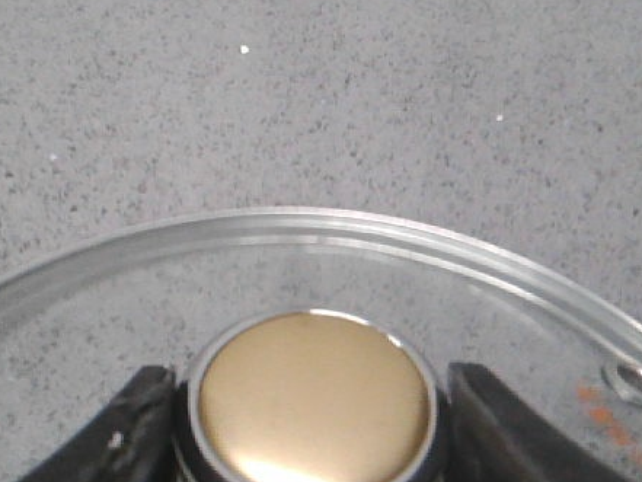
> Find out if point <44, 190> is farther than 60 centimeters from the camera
No.
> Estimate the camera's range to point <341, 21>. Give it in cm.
35.5 centimeters.
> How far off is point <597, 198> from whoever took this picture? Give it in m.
0.275 meters.
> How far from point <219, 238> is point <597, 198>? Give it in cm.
14.3 centimeters.
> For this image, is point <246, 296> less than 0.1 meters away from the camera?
No.
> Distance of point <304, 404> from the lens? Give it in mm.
112 millimeters.
